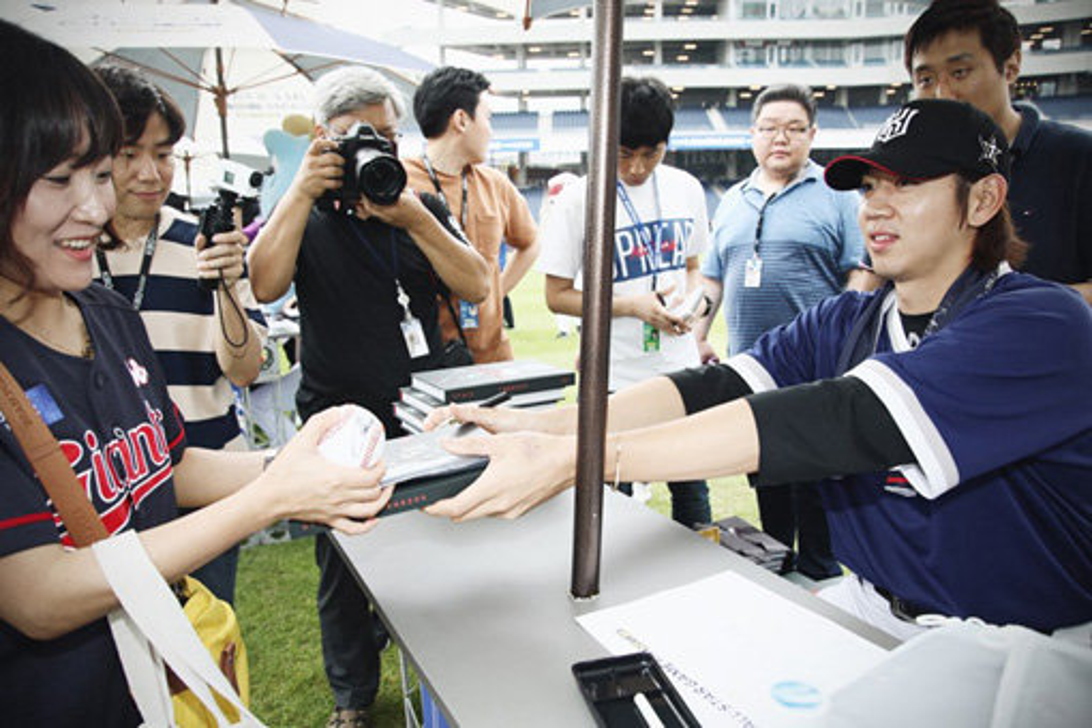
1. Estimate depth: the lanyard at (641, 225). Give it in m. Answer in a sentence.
The photo places the lanyard at (641, 225) at a depth of 2.01 meters.
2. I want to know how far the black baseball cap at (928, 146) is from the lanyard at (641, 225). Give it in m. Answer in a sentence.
The 3D distance between the black baseball cap at (928, 146) and the lanyard at (641, 225) comes to 1.01 meters.
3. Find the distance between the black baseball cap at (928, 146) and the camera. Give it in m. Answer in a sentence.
In this image, the depth of the black baseball cap at (928, 146) is roughly 1.04 meters.
